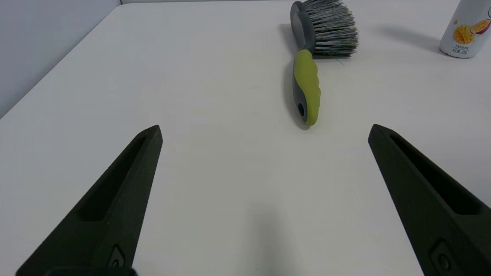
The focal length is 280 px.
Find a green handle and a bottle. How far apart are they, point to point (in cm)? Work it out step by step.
Green handle: pixel (305, 70), depth ≈ 30.5 cm
Bottle: pixel (481, 7), depth ≈ 34.0 cm
Difference across the image ≈ 24.4 cm
Depth difference = 34.0 - 30.5 = 3.5 cm
Straight-line distance = sqrt(difference across the image^2 + depth difference^2) = sqrt(24.4^2 + 3.5^2) = 24.6 cm
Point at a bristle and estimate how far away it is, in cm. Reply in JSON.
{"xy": [330, 15], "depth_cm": 38.5}
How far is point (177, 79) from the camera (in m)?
0.356
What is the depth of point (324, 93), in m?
0.325
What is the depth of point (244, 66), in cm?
37.9
